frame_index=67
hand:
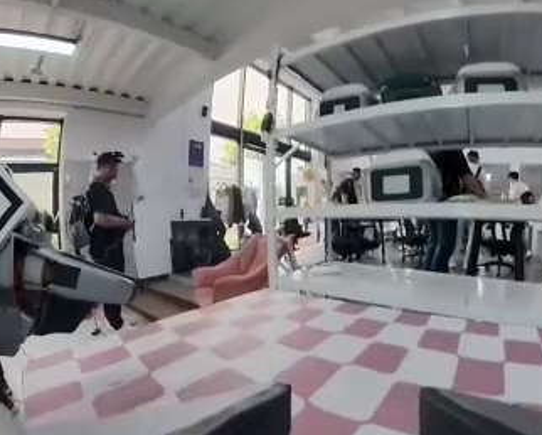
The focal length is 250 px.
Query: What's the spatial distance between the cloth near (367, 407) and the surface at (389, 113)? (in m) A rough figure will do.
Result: 0.96
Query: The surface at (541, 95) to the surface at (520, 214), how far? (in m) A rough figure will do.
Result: 0.41
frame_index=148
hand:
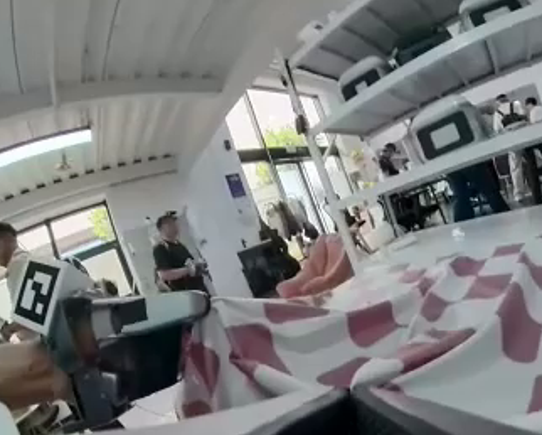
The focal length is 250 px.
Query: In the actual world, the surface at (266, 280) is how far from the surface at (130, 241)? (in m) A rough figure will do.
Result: 2.36
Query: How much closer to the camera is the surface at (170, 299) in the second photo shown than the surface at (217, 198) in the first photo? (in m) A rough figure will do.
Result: 4.73
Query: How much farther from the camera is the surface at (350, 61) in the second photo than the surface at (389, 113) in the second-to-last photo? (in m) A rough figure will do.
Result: 0.51
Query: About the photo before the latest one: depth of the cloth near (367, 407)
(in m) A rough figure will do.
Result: 0.28
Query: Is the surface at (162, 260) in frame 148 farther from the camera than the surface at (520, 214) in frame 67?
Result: Yes.
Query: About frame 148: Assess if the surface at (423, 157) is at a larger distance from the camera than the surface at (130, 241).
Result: No.
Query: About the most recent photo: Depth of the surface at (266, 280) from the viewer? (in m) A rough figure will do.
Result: 4.65
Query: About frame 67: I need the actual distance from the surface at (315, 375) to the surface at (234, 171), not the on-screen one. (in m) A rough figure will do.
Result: 5.01
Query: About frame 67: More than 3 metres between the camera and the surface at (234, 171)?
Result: Yes.
